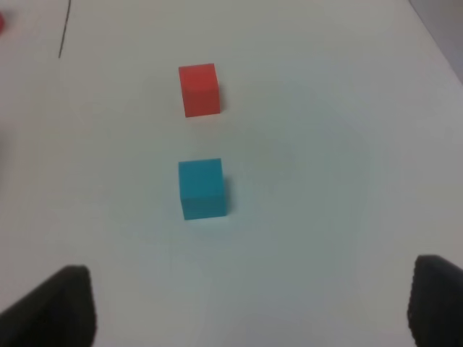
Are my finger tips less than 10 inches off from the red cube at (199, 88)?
No.
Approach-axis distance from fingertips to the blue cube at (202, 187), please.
10.4 inches.
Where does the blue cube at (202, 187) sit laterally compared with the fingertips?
Left by 0.9 inches.
